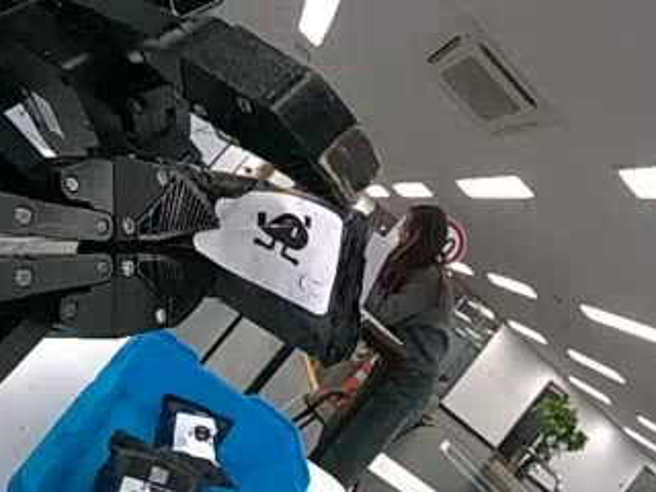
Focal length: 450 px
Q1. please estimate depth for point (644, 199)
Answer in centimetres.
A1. The camera is 281.3 cm from point (644, 199).

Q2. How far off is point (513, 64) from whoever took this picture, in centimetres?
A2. Depth: 261.7 cm.

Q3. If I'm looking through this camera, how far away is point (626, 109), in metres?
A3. 2.304 m, roughly.

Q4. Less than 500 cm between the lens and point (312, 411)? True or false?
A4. true

